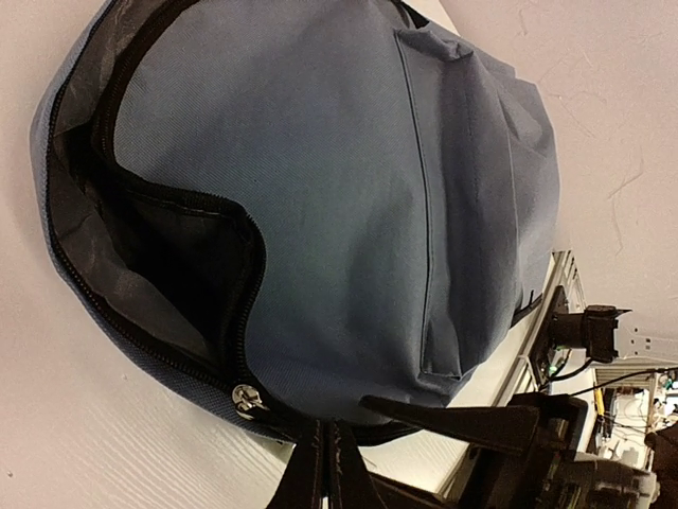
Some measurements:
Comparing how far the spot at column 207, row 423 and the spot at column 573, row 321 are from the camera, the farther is the spot at column 573, row 321.
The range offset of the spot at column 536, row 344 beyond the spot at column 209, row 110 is 33.5 cm.
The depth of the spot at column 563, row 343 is 51.7 cm.
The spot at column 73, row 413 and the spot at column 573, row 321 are 65.6 cm apart.
